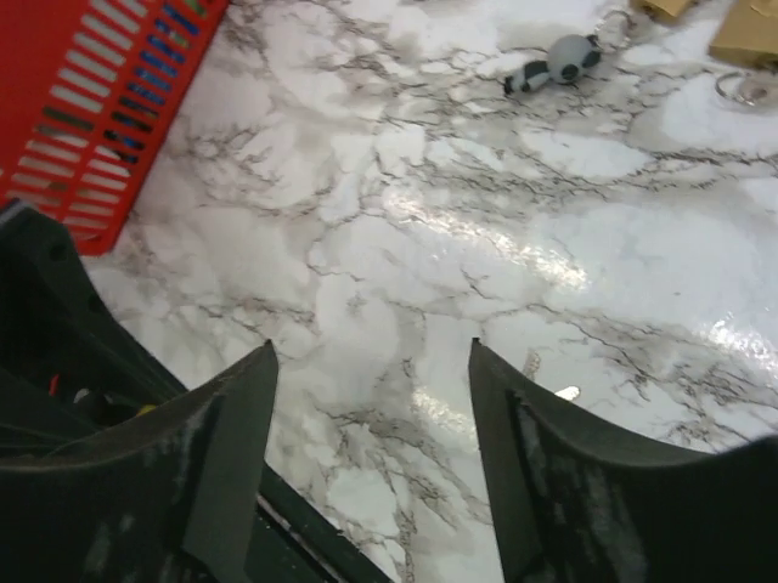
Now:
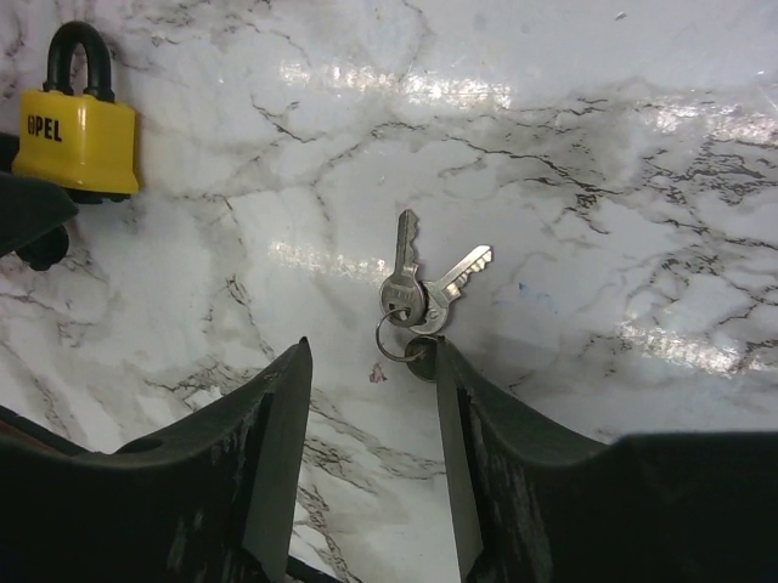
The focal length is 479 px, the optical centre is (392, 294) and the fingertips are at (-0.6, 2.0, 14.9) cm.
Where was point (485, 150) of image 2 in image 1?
[589, 335]
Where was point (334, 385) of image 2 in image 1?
[453, 445]
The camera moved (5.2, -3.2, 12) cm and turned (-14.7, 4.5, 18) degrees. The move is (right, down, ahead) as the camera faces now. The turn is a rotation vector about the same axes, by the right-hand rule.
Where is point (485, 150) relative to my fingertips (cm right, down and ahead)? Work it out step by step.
Same point in image 1: (589, 335)
Lens distortion: small
Without the rotation = (589, 335) rotated by (14.7, -4.5, -18) degrees = (535, 156)
Parallax in x = 535 − 485 = 50 px
Pixels from centre = 535 − 392 = 143 px
Depth = (focal length × move right − pixels from centre × move ahead) / parallax = (479 × 5.2 − 143 × 12) / 50 = (2490.8 − 1716) / 50 = 774.8 / 50 = 15.5 cm
Right of the camera = (x − centre x) × depth / focal length = (485 − 392) × 15.5 / 479 = 3.0 cm
Down from the camera = (y − centre y) × depth / focal length = (150 − 294) × 15.5 / 479 = -4.7 cm
Offset = (right, down, depth) − fingertips = (3.0, -4.7, 15.5) − (-0.6, 2.0, 14.9) = (3.6, -6.7, 0.6) cm
Between the fingers? no
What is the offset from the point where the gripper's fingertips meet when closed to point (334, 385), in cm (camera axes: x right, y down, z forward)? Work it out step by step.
Same point in image 1: (453, 445)
Lens distortion: small
Without the rotation = (453, 445) rotated by (14.7, -4.5, -18) degrees = (437, 300)
Parallax in x = 437 − 334 = 103 px
Pixels from centre = 437 − 392 = 45 px
Depth = (focal length × move right − pixels from centre × move ahead) / parallax = (479 × 5.2 − 45 × 12) / 103 = (2490.8 − 540) / 103 = 1950.8 / 103 = 18.9 cm
Right of the camera = (x − centre x) × depth / focal length = (334 − 392) × 18.9 / 479 = -2.3 cm
Down from the camera = (y − centre y) × depth / focal length = (385 − 294) × 18.9 / 479 = 3.6 cm
Offset = (right, down, depth) − fingertips = (-2.3, 3.6, 18.9) − (-0.6, 2.0, 14.9) = (-1.7, 1.6, 4.0) cm
Between the fingers? no
